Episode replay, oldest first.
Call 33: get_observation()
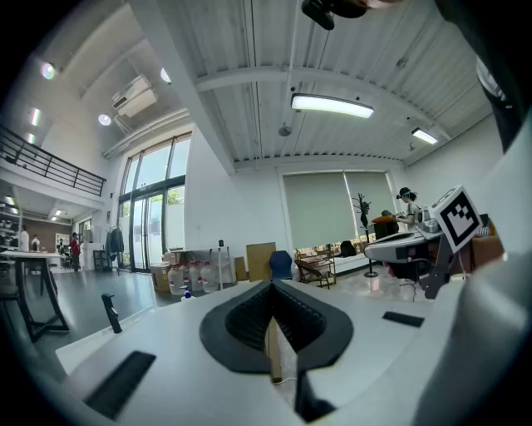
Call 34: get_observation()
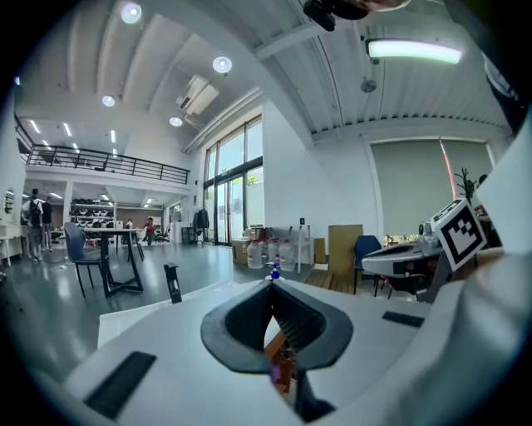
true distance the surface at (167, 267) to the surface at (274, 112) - 12.9 feet
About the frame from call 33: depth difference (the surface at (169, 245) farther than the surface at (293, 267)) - 1.4 feet
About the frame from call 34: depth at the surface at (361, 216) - 6.2 feet
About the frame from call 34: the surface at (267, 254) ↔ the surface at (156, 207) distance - 24.0 feet
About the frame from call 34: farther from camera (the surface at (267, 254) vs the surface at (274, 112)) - the surface at (274, 112)
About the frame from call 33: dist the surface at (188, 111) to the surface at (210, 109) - 0.9 feet
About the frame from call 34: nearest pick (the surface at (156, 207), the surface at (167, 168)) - the surface at (167, 168)
